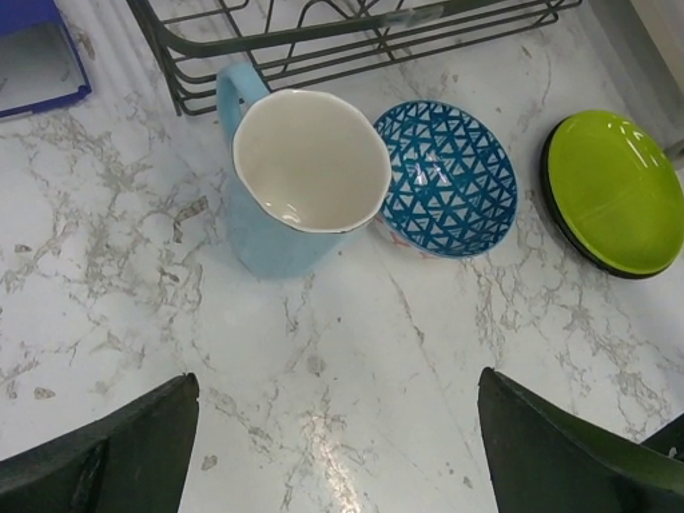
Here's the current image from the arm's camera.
quick check: the lime-green bowl at (x=612, y=189) left or right of the tool tip
Tell me briefly. -> The lime-green bowl at (x=612, y=189) lies to the gripper's right.
Does the TCP fall short of the small blue patterned bowl at (x=449, y=206) after 100 mm along its heading? (Y/N) -> Y
How far must the end effector move forward until its tips are level with the lime-green bowl at (x=612, y=189)? Answer in a sentence. -> Depth-wise, along the approach, the lime-green bowl at (x=612, y=189) lies in front of the fingers by 309 mm.
How far ahead of the fingertips is the light blue cup at (x=310, y=179), measured along the gripper's pointing direction? Answer in a sentence. -> Along the tool axis, the light blue cup at (x=310, y=179) sits beyond the tool tip by 187 mm.
Work out how far left or right the light blue cup at (x=310, y=179) is from the claw. Answer in a sentence. -> Centering the tool tip on the light blue cup at (x=310, y=179) calls for a sideways translation of 18 mm to the left.
